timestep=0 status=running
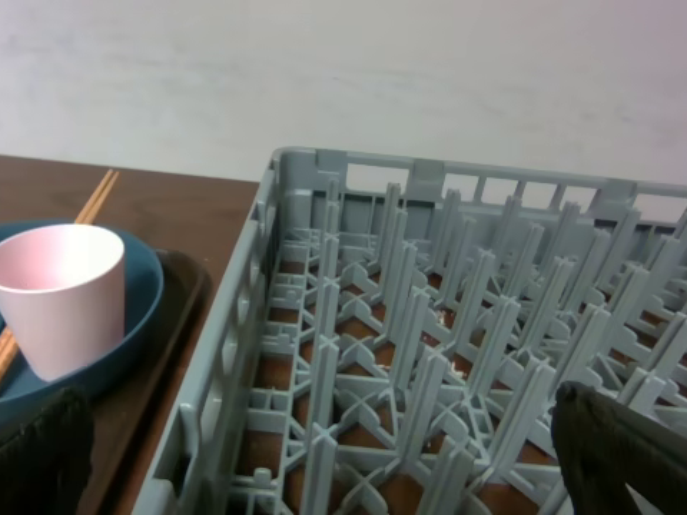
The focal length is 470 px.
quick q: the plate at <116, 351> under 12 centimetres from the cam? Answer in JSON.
{"answer": false}
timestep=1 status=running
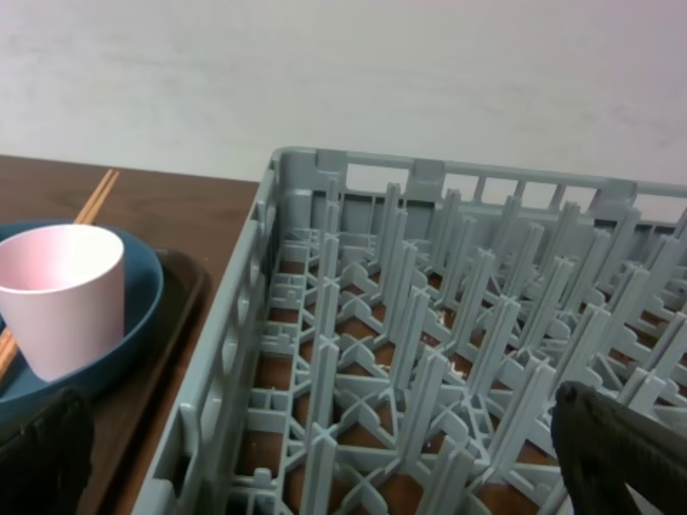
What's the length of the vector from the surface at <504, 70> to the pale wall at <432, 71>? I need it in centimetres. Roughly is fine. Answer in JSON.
{"answer_cm": 8}
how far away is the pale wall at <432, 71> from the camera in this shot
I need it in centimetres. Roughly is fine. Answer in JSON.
{"answer_cm": 53}
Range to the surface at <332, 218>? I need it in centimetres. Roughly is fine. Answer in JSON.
{"answer_cm": 43}
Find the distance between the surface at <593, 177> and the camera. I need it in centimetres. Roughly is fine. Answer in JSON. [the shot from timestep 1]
{"answer_cm": 43}
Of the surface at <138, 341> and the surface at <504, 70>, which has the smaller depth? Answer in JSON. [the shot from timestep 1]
{"answer": "surface at <138, 341>"}
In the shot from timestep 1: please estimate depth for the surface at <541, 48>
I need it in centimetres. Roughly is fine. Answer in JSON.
{"answer_cm": 51}
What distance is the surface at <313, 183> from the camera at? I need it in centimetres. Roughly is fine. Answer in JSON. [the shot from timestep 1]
{"answer_cm": 43}
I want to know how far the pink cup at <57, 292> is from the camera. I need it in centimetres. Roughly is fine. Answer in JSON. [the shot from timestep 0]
{"answer_cm": 23}
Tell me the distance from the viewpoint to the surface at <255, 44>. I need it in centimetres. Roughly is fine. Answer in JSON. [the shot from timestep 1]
{"answer_cm": 51}
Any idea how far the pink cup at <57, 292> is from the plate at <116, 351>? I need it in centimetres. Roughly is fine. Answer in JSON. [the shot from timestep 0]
{"answer_cm": 5}
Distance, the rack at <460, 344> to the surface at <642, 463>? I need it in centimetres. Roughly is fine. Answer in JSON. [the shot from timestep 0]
{"answer_cm": 29}
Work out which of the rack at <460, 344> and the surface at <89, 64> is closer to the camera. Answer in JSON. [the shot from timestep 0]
{"answer": "rack at <460, 344>"}
